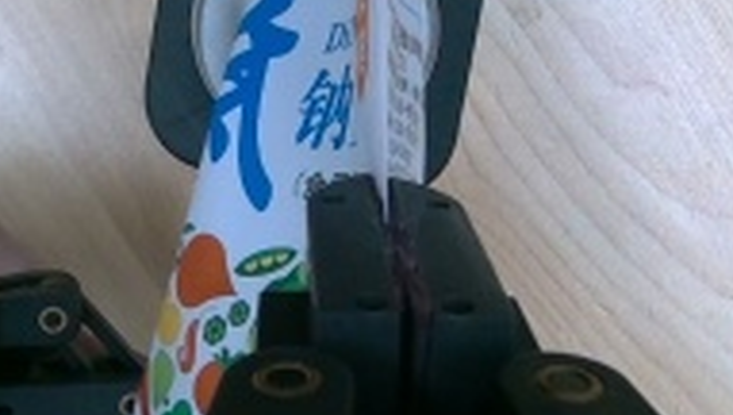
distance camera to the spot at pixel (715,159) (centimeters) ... 28.6
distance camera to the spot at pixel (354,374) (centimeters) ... 8.0
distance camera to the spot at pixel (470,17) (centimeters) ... 19.2
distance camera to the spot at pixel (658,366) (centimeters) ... 29.1
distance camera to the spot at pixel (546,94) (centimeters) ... 27.9
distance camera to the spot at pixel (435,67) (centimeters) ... 19.3
